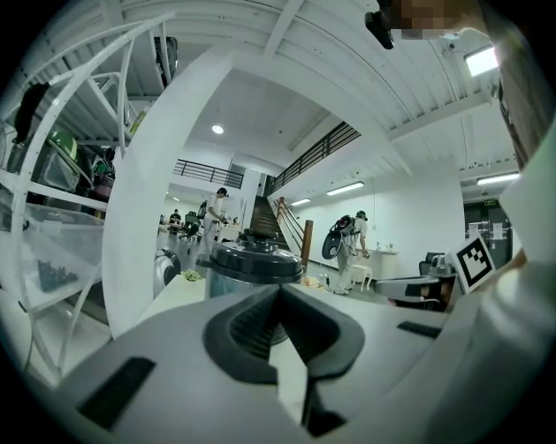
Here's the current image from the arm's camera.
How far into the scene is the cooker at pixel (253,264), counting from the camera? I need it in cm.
24 cm
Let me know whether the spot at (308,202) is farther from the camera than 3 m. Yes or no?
yes
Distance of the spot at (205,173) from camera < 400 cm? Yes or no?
no
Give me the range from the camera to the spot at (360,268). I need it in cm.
241 cm
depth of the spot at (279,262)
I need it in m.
0.26 m
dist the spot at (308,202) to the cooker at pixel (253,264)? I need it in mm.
5399 mm
